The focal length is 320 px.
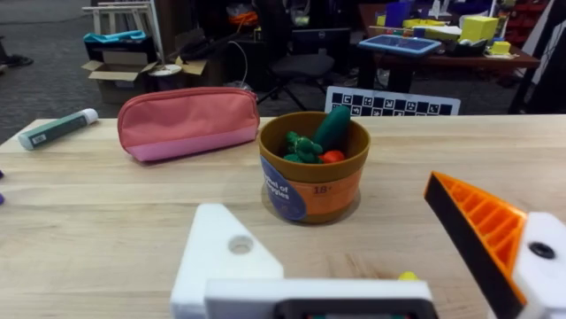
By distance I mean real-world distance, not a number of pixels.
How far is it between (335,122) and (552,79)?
282.7 cm

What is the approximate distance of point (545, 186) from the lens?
47.3 cm

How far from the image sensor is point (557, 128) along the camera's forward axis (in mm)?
627

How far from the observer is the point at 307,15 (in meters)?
3.785

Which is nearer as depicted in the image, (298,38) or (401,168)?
(401,168)

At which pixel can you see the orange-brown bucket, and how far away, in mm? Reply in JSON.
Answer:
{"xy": [311, 168], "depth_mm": 355}

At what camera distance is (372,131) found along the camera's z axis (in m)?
0.613

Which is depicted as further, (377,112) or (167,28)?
(167,28)

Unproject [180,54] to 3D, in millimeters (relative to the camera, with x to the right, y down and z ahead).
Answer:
(-1006, -1090, 3248)

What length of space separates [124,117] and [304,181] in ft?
1.047

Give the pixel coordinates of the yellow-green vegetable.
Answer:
(407, 276)

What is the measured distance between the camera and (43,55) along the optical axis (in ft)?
14.613

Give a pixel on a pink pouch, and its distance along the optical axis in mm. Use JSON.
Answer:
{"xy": [188, 120], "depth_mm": 536}

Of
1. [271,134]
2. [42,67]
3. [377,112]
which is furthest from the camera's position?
[42,67]

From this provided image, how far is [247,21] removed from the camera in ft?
12.259

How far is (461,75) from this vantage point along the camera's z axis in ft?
11.844

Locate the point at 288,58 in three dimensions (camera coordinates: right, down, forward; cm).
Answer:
(6.8, -86.2, 267.9)

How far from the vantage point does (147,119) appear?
1.698 ft

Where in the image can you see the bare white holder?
(225, 257)

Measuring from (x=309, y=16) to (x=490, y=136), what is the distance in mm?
3566

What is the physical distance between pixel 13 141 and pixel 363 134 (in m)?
0.616
